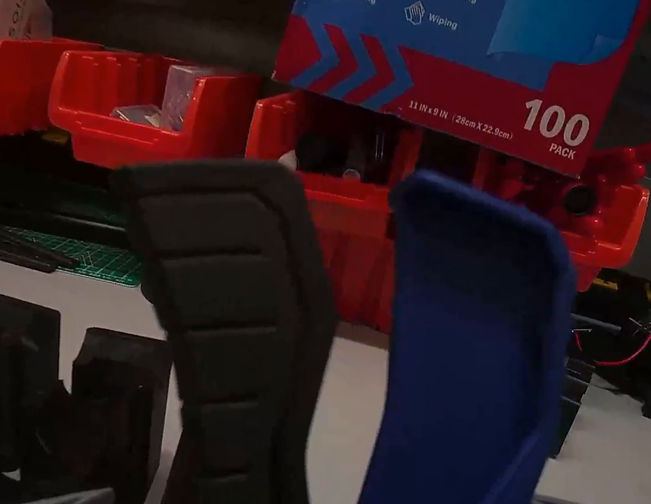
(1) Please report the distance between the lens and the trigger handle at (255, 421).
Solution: Looks like 7 centimeters.
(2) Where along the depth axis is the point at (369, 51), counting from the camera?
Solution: That's 32 centimeters.
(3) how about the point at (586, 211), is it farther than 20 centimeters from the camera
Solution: Yes
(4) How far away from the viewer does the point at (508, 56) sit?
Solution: I'd estimate 31 centimeters.
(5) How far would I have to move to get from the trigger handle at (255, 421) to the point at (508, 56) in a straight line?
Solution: Just about 29 centimeters.
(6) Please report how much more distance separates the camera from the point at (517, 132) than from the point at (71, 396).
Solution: Around 14 centimeters deeper.
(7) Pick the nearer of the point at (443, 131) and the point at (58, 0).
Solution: The point at (443, 131) is the nearer one.
